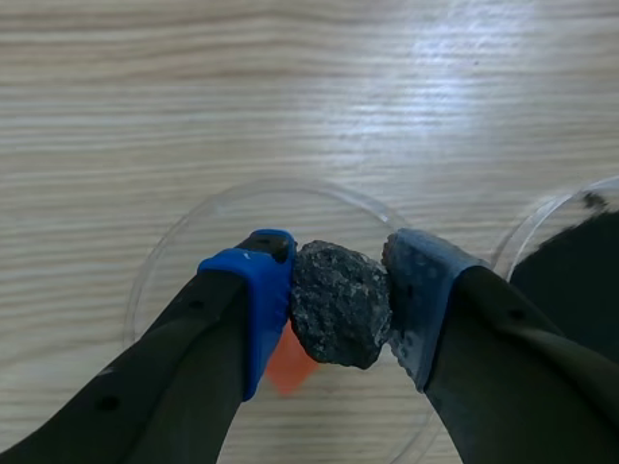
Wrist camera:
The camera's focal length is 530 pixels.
which one is more distant pixel (583,173) or pixel (20,437)
(1) pixel (20,437) (2) pixel (583,173)
Answer:
2
How far is pixel (606,18) from me, looking through this camera?
(1) 17 centimeters (2) 9 centimeters (3) 3 centimeters (4) 5 centimeters
Answer:
1
From where the camera stands, is pixel (255,368) or pixel (298,406) closer?
(1) pixel (298,406) (2) pixel (255,368)
Answer:
2
What's the z-distance of pixel (171,27) from the camera?
(1) 8 centimeters (2) 4 centimeters (3) 16 centimeters
Answer:
3
i need the depth for pixel (101,62)
(1) 15 centimeters (2) 27 centimeters
Answer:
1
how far away is pixel (20,437) from pixel (101,62)
(1) 11 centimeters (2) 17 centimeters
Answer:
1
